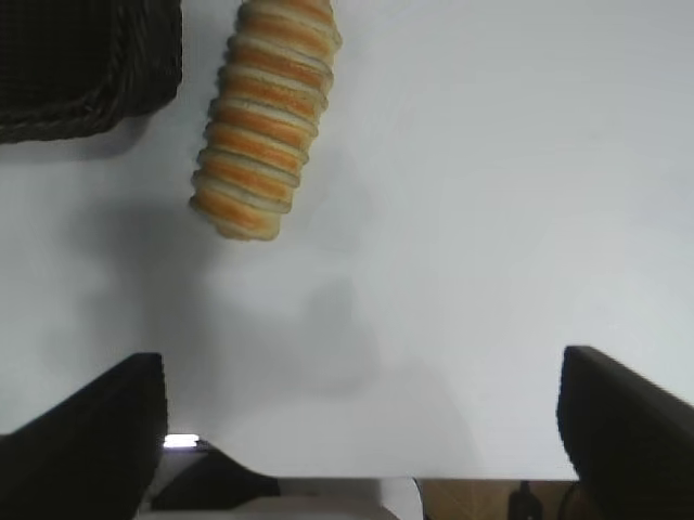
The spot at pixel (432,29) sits 13 inches from the camera.
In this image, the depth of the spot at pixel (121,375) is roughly 4 inches.
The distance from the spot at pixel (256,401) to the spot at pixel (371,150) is 6 inches.
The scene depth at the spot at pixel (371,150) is 13 inches.
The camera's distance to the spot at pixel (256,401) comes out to 12 inches.
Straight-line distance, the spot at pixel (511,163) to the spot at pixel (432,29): 4 inches.
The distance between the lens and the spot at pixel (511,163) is 12 inches.
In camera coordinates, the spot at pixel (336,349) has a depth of 12 inches.
